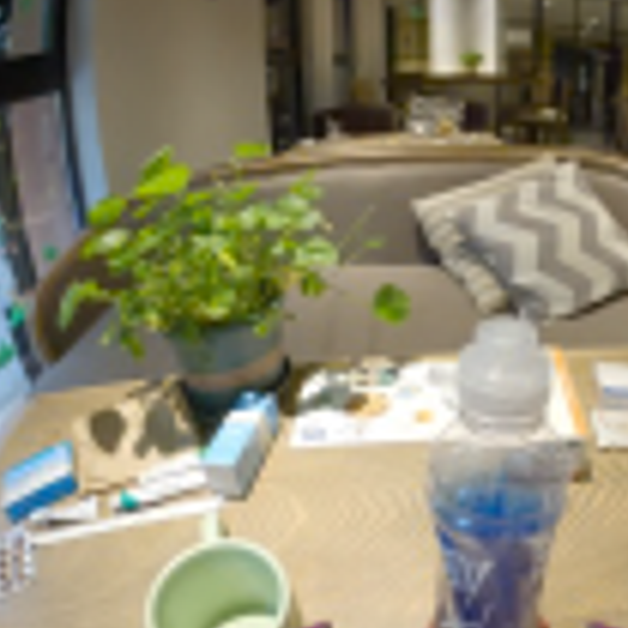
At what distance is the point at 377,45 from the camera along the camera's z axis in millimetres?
5777

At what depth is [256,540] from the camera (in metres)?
0.43

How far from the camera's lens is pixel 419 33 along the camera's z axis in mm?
5651

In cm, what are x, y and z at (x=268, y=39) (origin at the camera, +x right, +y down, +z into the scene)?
(-50.4, -217.5, 373.0)

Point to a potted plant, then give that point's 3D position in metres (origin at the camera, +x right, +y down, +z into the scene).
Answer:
(208, 256), at (-0.108, -0.060, 0.526)

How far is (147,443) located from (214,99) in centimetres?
259.5

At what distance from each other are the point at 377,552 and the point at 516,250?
1.01 metres

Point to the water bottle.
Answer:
[498, 522]

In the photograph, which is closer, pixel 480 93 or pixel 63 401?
pixel 63 401

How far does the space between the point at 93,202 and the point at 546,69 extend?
5.42 metres

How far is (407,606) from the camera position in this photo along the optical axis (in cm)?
34.2

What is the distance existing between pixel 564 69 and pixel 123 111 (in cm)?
530.5

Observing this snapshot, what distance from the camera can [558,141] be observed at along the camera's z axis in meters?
5.07

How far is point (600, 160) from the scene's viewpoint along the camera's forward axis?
1.37 metres

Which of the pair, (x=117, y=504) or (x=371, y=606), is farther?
(x=117, y=504)

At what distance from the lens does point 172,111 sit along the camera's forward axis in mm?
2294

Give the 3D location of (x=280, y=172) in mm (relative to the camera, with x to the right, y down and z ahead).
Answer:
(-122, -444, 1612)

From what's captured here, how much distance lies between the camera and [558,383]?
0.48 metres

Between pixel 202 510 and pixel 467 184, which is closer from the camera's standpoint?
pixel 202 510
